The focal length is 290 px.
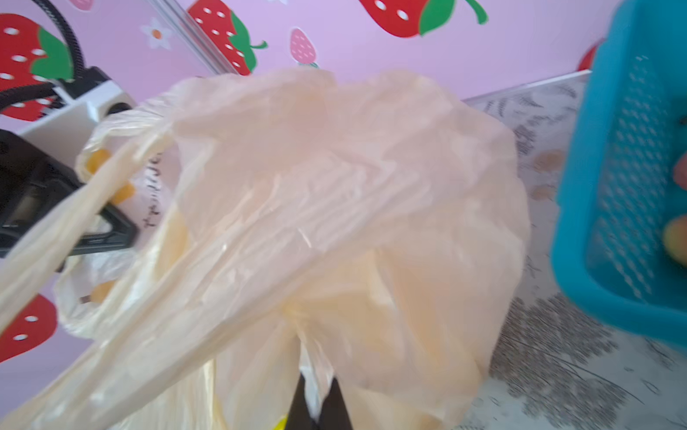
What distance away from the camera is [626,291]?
18.6 cm

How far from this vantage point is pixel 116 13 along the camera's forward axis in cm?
57.2

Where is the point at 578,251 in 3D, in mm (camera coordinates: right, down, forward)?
(119, 17, 159)

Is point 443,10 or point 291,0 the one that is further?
point 291,0

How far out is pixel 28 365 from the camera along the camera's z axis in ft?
1.644

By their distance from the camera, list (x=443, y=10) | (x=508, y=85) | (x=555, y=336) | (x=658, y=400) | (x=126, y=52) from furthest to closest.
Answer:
(x=126, y=52), (x=508, y=85), (x=443, y=10), (x=555, y=336), (x=658, y=400)

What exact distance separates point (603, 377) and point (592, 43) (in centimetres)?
35.0

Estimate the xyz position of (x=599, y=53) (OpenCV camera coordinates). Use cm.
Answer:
(18.2, -10.8, 22.7)

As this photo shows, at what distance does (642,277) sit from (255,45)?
27.03 inches

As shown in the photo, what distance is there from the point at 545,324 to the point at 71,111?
39.4 cm

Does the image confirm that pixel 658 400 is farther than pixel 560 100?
No

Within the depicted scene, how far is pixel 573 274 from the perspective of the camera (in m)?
0.154

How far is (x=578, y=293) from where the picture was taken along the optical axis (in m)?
0.149

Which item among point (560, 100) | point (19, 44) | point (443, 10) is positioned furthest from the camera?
point (19, 44)

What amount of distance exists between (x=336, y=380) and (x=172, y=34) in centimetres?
81.2

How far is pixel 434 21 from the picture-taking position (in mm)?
427

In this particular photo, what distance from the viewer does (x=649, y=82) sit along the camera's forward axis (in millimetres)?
235

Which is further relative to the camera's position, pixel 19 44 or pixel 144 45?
pixel 144 45

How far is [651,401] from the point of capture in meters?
0.191

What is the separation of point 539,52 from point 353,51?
0.917 feet

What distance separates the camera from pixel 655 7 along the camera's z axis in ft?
0.771

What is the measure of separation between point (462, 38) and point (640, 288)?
358 millimetres

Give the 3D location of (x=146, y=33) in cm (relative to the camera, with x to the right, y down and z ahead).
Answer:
(-43.5, -37.2, 61.0)
